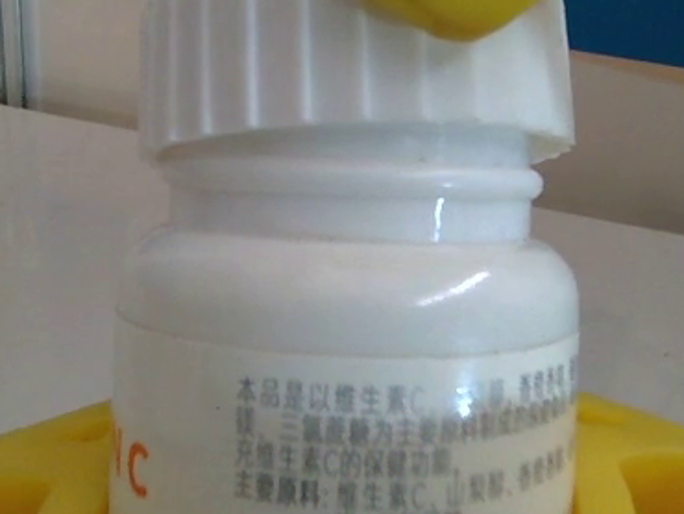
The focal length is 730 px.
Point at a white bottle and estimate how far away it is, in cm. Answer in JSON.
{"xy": [350, 326], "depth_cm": 5.1}
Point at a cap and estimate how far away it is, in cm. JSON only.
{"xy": [261, 43], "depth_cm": 5.5}
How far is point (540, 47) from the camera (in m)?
0.061
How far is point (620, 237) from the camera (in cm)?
57.7
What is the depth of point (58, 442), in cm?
7.4
